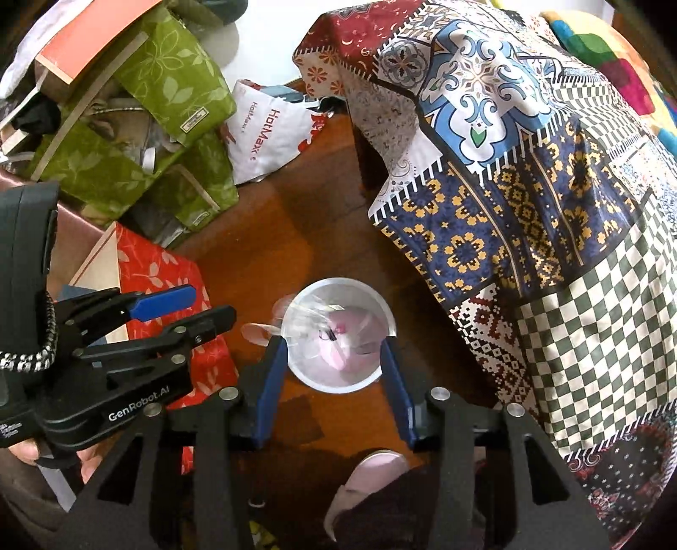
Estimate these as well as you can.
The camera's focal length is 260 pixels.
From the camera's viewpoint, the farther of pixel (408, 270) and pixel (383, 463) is pixel (408, 270).
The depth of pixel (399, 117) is 26 centimetres.
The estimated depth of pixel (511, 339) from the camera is 21 centimetres.
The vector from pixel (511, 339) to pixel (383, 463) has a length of 39 centimetres.
